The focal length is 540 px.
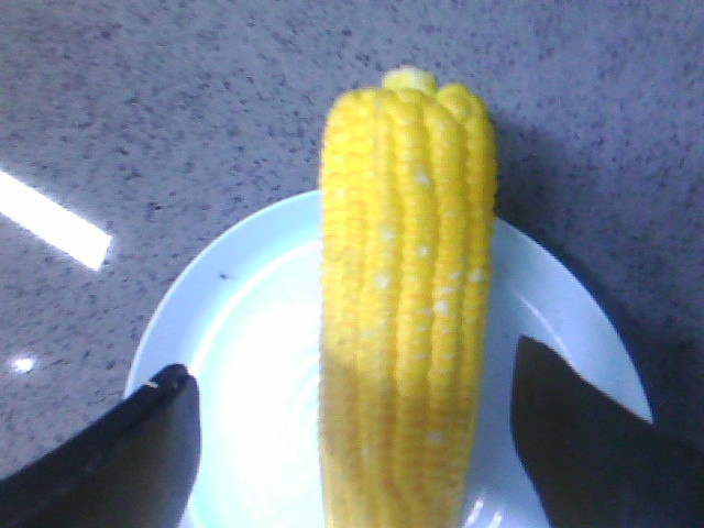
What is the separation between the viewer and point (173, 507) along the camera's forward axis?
0.101m

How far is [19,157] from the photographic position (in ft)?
0.906

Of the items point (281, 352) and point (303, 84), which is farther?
point (303, 84)

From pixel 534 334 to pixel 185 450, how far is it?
4.78 inches

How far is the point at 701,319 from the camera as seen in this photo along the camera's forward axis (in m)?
0.177

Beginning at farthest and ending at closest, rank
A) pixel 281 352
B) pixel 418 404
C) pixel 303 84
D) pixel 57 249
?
pixel 57 249 → pixel 303 84 → pixel 281 352 → pixel 418 404

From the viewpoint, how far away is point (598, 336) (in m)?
0.167

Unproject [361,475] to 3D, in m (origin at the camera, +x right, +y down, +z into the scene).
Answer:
(0.004, 0.064, 0.155)

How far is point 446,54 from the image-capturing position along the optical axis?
0.218 m

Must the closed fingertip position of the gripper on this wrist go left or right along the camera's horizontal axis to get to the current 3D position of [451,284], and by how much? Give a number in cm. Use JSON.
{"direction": "right", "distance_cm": 2.5}

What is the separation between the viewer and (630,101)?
19.5 cm

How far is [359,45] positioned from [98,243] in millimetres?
148

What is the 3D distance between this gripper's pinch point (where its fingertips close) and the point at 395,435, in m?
0.043

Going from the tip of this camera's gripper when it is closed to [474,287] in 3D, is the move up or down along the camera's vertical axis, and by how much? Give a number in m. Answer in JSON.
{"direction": "up", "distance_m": 0.022}

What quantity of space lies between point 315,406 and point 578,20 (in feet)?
0.577

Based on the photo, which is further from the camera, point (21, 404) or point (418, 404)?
point (21, 404)

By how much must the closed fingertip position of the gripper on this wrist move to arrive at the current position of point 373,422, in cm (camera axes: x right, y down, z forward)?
(0.4, 1.6, 3.5)

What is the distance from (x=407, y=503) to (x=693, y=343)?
0.105 meters

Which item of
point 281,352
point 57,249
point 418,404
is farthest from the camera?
point 57,249

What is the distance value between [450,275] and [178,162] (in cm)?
15.3

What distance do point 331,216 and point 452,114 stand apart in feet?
0.140

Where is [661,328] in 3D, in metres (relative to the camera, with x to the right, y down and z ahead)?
(0.103, 0.025, 0.179)

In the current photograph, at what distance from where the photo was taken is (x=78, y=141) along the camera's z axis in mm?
266

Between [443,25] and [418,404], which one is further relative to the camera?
[443,25]

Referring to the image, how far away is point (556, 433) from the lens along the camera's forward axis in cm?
9.7

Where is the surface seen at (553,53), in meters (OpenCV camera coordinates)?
(0.077, -0.074, 0.205)

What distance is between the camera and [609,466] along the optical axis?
0.079m
